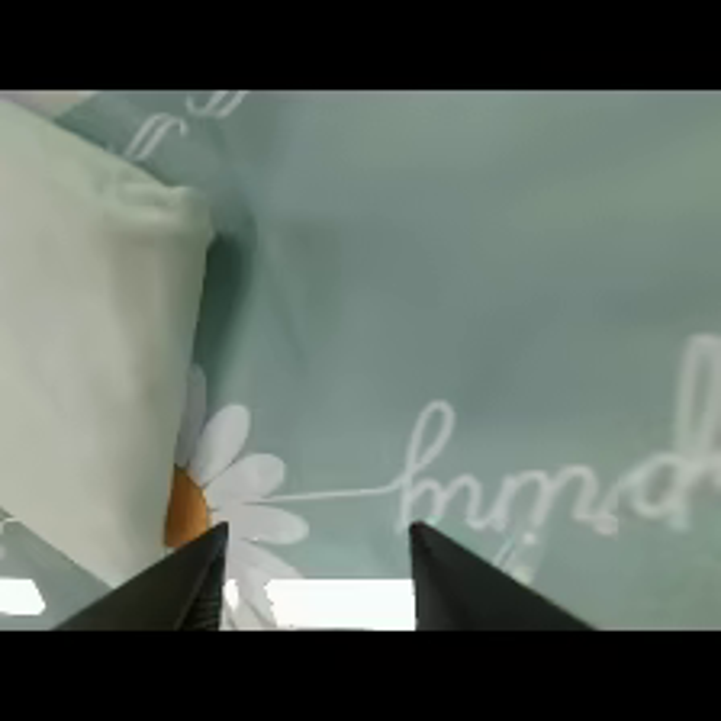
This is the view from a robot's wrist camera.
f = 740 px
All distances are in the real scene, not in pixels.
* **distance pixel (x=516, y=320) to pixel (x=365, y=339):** 4.4 cm
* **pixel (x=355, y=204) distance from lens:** 19.5 cm
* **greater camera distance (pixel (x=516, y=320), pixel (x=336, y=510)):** pixel (x=336, y=510)
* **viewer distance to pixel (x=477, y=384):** 19.4 cm
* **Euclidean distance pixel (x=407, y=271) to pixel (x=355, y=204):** 2.3 cm
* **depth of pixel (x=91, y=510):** 26.6 cm
